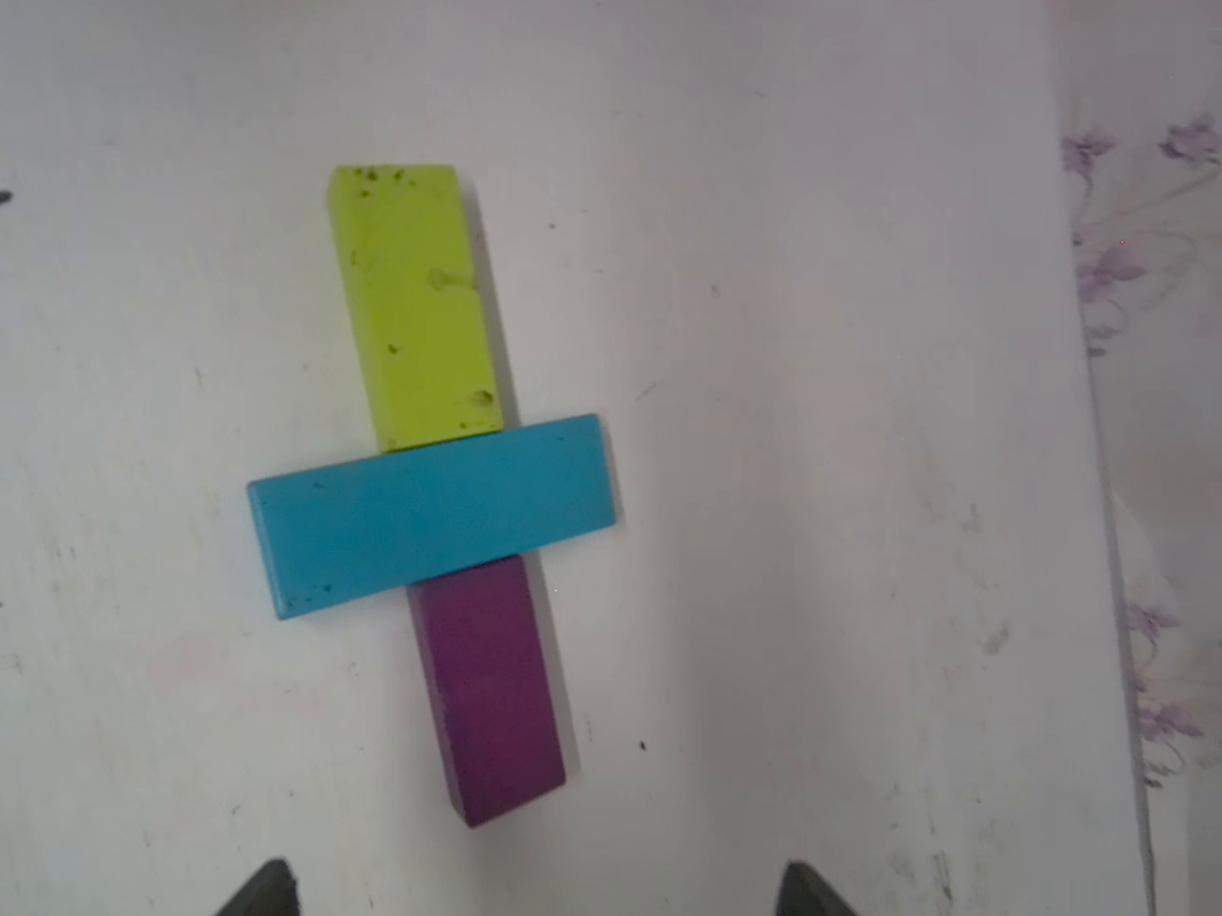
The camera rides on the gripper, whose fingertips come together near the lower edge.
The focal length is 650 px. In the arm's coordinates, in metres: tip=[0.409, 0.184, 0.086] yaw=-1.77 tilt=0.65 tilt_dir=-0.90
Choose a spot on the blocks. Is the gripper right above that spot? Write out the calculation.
Blocks: at (433, 512)
Spot straight below the gripper: (388, 741)
Gap right in the picture ≈ 0.007 m
Gap up in the picture ≈ 0.056 m
Picture right, in the arm's axes = (cos(yaw), sin(yaw)) = (cos(-1.77), sin(-1.77)) = (-0.198, -0.980)
Picture up, in the arm's axes = (-sin(yaw), cos(yaw)) = (0.980, -0.198)
Move = gap right × picture right + gap up × picture up = 0.007 × (-0.198, -0.980) + 0.056 × (0.980, -0.198) = (0.053, -0.018) m
Target = tip + move = (0.409, 0.184) + (0.053, -0.018) = (0.462, 0.166) m
Length of the move = √(0.053² + (-0.018)²) = 0.056 m
Lined up (within 0.02 m)? 0.056 ≥ 0.02, so no
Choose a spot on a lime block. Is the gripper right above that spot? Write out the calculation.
Lime block: at (414, 304)
Spot straight below the gripper: (388, 741)
Gap right in the picture ≈ 0.002 m
Gap up in the picture ≈ 0.102 m
Picture right, in the arm's axes = (cos(yaw), sin(yaw)) = (cos(-1.77), sin(-1.77)) = (-0.198, -0.980)
Picture up, in the arm's axes = (-sin(yaw), cos(yaw)) = (0.980, -0.198)
Move = gap right × picture right + gap up × picture up = 0.002 × (-0.198, -0.980) + 0.102 × (0.980, -0.198) = (0.100, -0.022) m
Target = tip + move = (0.409, 0.184) + (0.100, -0.022) = (0.509, 0.162) m
Length of the move = √(0.100² + (-0.022)²) = 0.102 m
Lined up (within 0.02 m)? 0.102 ≥ 0.02, so no
